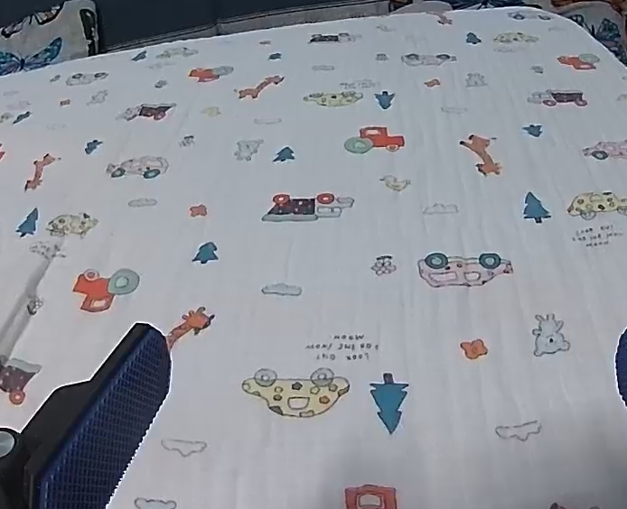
Prompt: Order the table near (390,189) and the spot at pixel (423,302) by distance to the camera: which is closest?
Response: The spot at pixel (423,302).

Prompt: Is the spot at pixel (167,409) nearer than 10 centimetres to the camera or not?
Response: Nope.

Prompt: As seen in the photo, which lies farther from the camera: the spot at pixel (185,164) or the spot at pixel (488,23)?
Response: The spot at pixel (488,23).

